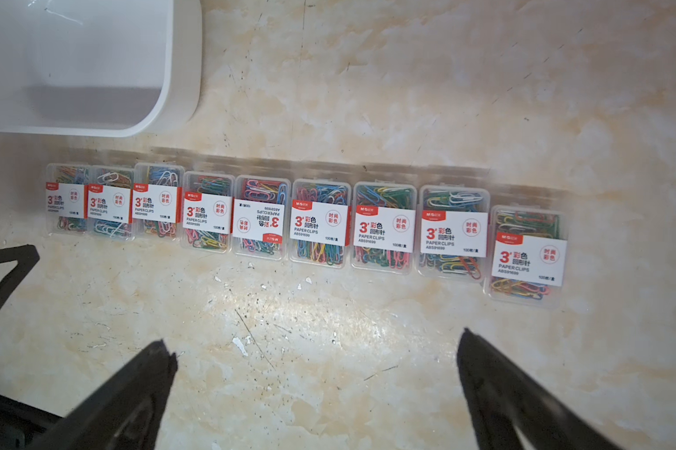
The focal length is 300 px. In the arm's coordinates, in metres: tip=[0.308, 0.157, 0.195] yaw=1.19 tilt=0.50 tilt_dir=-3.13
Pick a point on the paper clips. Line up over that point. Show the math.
Paper clips: pixel (304, 224)
Spot straight below the gripper: (355, 251)
Error right in the picture ≈ -0.044 m
Error up in the picture ≈ 0.020 m
Picture right, in the arm's axes = (cos(yaw), sin(yaw)) = (cos(1.19), sin(1.19)) = (0.372, 0.928)
Picture up, in the arm's axes = (-sin(yaw), cos(yaw)) = (-0.928, 0.372)
Move = error right × picture right + error up × picture up = -0.044 × (0.372, 0.928) + 0.020 × (-0.928, 0.372) = (-0.035, -0.033) m
New position = tip + move = (0.308, 0.157) + (-0.035, -0.033) = (0.273, 0.124) m
Length of the move = √((-0.035)² + (-0.033)²) = 0.048 m
Lined up before the move (within 0.02 m)? 0.048 ≥ 0.02, so no
